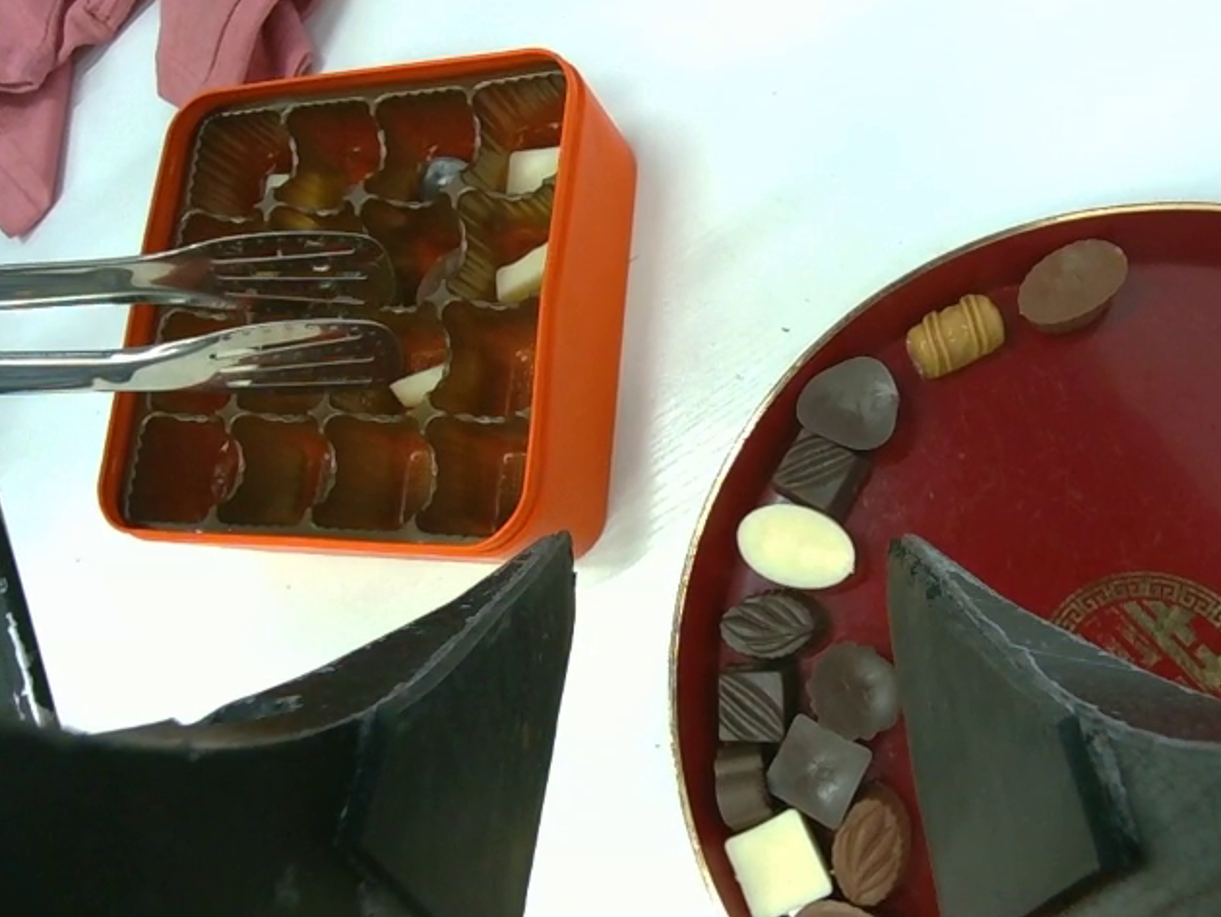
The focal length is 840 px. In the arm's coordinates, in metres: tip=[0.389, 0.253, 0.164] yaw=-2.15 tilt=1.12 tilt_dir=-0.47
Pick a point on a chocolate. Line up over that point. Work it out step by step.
Chocolate: pixel (851, 677)
Where the gripper would land: (827, 595)
Gap right in the picture ≈ 0.009 m
Gap up in the picture ≈ -0.027 m
Picture right, in the arm's axes = (cos(yaw), sin(yaw)) = (cos(-2.15), sin(-2.15)) = (-0.547, -0.837)
Picture up, in the arm's axes = (-sin(yaw), cos(yaw)) = (0.837, -0.547)
Move = gap right × picture right + gap up × picture up = 0.009 × (-0.547, -0.837) + (-0.027) × (0.837, -0.547) = (-0.028, 0.007) m
New position = tip + move = (0.389, 0.253) + (-0.028, 0.007) = (0.361, 0.260) m
Distance to move = √((-0.028)² + 0.007²) = 0.029 m
Already lined up (within 0.02 m)? 0.029 ≥ 0.02, so no
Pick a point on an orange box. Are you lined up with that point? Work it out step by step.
Orange box: pixel (297, 472)
Where the gripper would land: (827, 595)
Gap right in the picture ≈ -0.200 m
Gap up in the picture ≈ 0.047 m
Picture right, in the arm's axes = (cos(yaw), sin(yaw)) = (cos(-2.15), sin(-2.15)) = (-0.547, -0.837)
Picture up, in the arm's axes = (-sin(yaw), cos(yaw)) = (0.837, -0.547)
Move = gap right × picture right + gap up × picture up = -0.200 × (-0.547, -0.837) + 0.047 × (0.837, -0.547) = (0.149, 0.142) m
New position = tip + move = (0.389, 0.253) + (0.149, 0.142) = (0.538, 0.395) m
Distance to move = √(0.149² + 0.142²) = 0.206 m
Lined up (within 0.02 m)? 0.206 ≥ 0.02, so no
